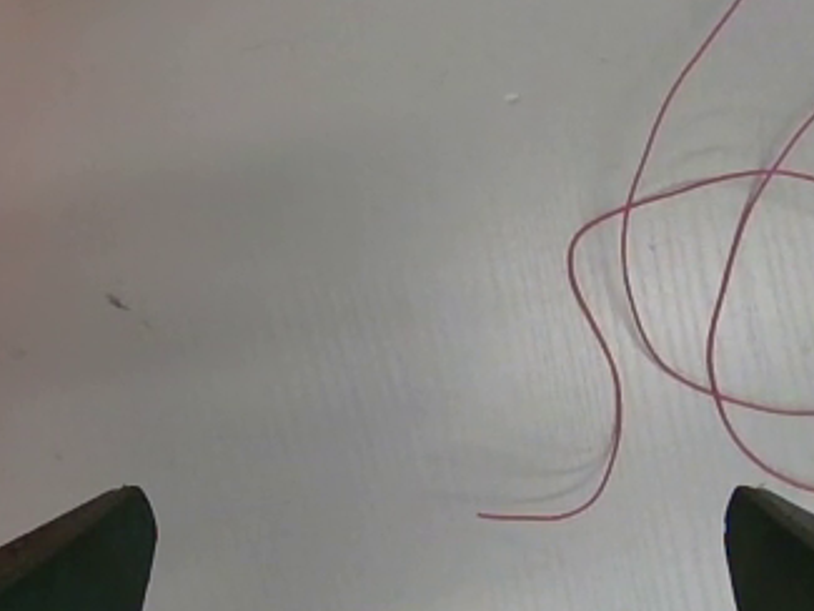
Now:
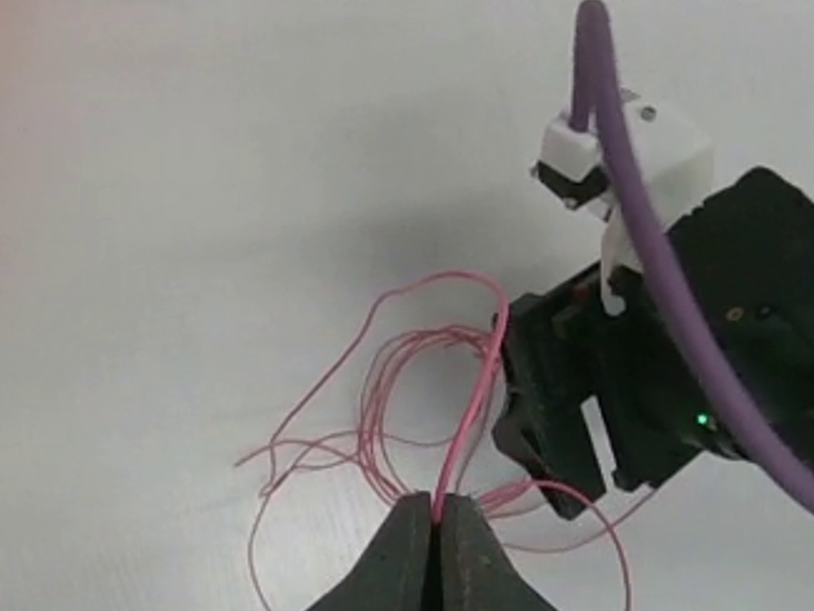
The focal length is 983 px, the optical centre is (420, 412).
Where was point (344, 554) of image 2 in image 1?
[672, 585]
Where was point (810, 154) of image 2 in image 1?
out of view
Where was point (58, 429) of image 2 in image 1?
[251, 385]
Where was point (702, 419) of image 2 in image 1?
out of view
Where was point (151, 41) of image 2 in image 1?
out of view
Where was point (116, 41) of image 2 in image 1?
out of view
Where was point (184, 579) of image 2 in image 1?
out of view
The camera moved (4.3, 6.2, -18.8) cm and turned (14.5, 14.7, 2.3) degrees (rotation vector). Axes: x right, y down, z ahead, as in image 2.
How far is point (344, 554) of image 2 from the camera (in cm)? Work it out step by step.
Same point in image 1: (672, 585)
Lens distortion: small
Corrected for the turn = (672, 585) rotated by (-14.5, -14.7, -2.3) degrees = (435, 844)
Disparity in y = 844 - 554 = 290 px
Pixels from centre = 844 - 412 = 432 px
Depth = (focal length · move down - pixels from centre · move ahead) / disparity = (983 · 6.2 - 432 · (-18.8)) / 290 = (6094.6 - (-8121.6)) / 290 = 14216.2 / 290 = 49.0 cm
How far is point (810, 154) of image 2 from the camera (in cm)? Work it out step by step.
Same point in image 1: out of view, so can't triangulate
Depth by eye ≈ 59.8 cm
